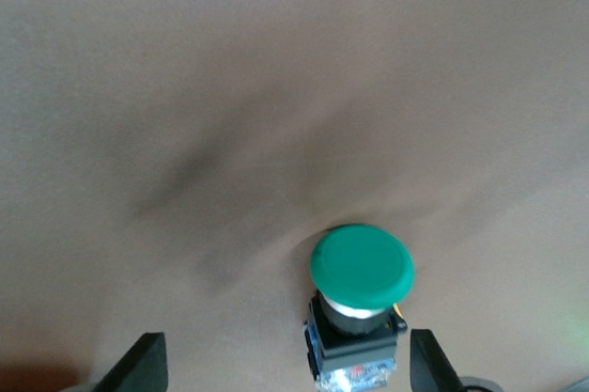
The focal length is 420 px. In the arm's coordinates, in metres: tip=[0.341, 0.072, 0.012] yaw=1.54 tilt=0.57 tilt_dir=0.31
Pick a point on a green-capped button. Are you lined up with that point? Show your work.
Green-capped button: pixel (361, 268)
Where the gripper would land: (281, 296)
Offset right in the picture ≈ 0.028 m
Offset up in the picture ≈ 0.032 m
Picture right, in the arm's axes = (cos(yaw), sin(yaw)) = (cos(1.54), sin(1.54)) = (0.031, 1.000)
Picture up, in the arm's axes = (-sin(yaw), cos(yaw)) = (-1.000, 0.031)
Move = offset right × picture right + offset up × picture up = 0.028 × (0.031, 1.000) + 0.032 × (-1.000, 0.031) = (-0.031, 0.029) m
Goal = tip + move = (0.341, 0.072) + (-0.031, 0.029) = (0.310, 0.101) m
Distance to move = √((-0.031)² + 0.029²) = 0.042 m
Lined up (within 0.02 m)? 0.042 ≥ 0.02, so no
